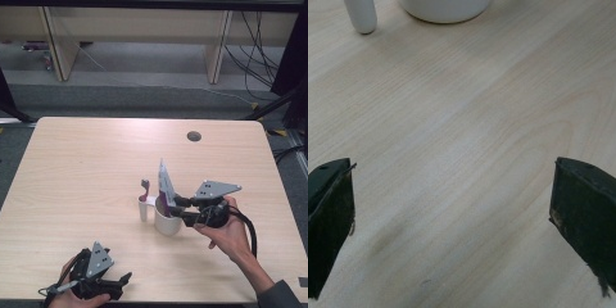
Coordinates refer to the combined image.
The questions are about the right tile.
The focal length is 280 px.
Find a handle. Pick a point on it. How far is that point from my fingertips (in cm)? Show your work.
Where the fingertips would meet: at (455, 172), depth ≈ 11.4 cm
Handle: at (360, 16), depth ≈ 17.7 cm
Ahead = object depth − fingertip depth = 17.7 − 11.4 = 6.3 cm
Right of the fingertips ≈ -5.4 cm
Down from the fingertips ≈ -9.6 cm
Total distance = √(ahead² + right² + down²) = √(6.3² + (-5.4)² + (-9.6)²) = 12.7 cm
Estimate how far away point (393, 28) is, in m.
0.194
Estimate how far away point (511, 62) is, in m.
0.174
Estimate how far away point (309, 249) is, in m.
0.066
